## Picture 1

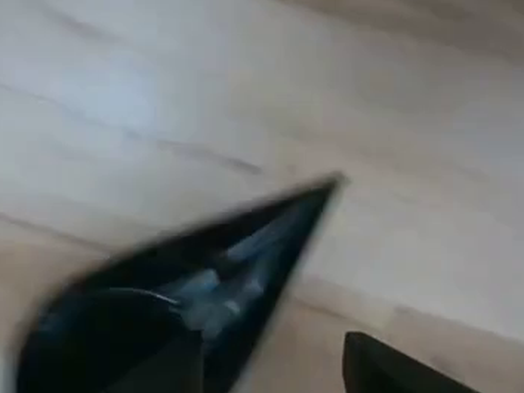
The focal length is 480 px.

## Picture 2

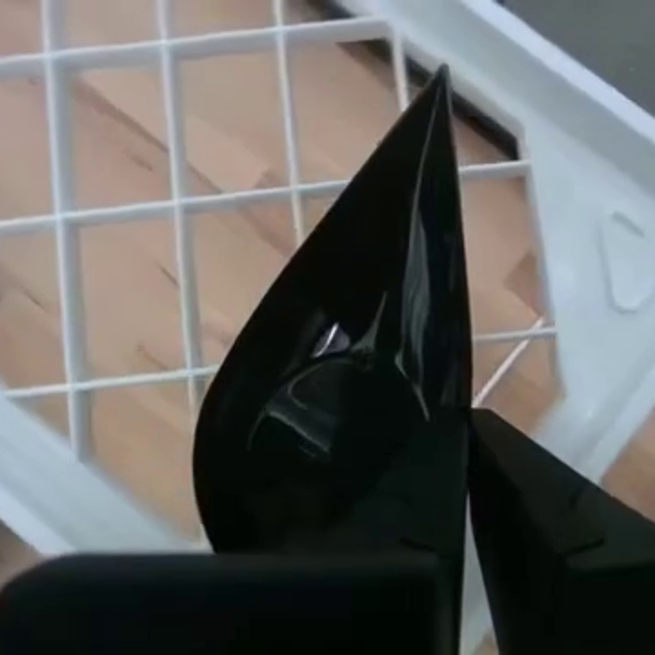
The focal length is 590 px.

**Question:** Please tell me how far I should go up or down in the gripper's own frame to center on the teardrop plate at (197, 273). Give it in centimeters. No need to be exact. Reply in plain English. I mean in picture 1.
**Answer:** Moving 1 centimetre up aligns it.

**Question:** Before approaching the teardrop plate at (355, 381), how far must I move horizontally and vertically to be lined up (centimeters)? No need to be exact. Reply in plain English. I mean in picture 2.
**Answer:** The move is 2 centimetres left and 1 centimetre up.

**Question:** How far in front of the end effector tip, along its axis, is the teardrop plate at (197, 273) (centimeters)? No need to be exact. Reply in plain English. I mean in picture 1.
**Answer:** 2 centimetres from the fingertips.

